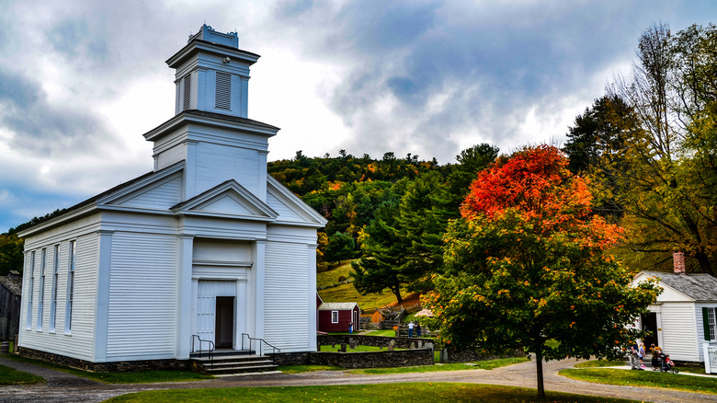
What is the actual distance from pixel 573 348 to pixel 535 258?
296 cm

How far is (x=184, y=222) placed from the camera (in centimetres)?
2492

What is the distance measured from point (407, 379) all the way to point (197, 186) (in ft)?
41.2

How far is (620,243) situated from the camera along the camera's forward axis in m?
37.5

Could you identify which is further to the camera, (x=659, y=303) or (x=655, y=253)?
(x=655, y=253)

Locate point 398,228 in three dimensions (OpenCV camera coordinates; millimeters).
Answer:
(4664, 3163, 66688)

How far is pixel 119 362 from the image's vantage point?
75.6 ft

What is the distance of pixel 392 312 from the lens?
2453 inches

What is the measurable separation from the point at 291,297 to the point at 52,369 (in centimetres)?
1076

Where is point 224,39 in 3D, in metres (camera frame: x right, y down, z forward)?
(-6.83, -8.29, 29.22)

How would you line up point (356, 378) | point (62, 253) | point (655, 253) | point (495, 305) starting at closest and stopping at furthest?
point (495, 305), point (356, 378), point (62, 253), point (655, 253)

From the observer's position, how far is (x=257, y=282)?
2653 centimetres

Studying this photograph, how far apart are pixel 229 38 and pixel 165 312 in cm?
1409

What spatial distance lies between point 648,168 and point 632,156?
3.97 feet

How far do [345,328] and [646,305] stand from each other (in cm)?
4122

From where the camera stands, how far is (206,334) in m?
25.6

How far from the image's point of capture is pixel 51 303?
92.3 feet

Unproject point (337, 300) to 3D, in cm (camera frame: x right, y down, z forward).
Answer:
(-286, 1366, 7906)

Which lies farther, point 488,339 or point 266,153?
point 266,153

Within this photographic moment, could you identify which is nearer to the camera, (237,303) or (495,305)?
(495,305)

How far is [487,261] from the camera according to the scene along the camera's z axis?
18.0 metres

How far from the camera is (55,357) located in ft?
87.5

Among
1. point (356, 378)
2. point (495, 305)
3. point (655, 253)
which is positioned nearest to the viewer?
point (495, 305)
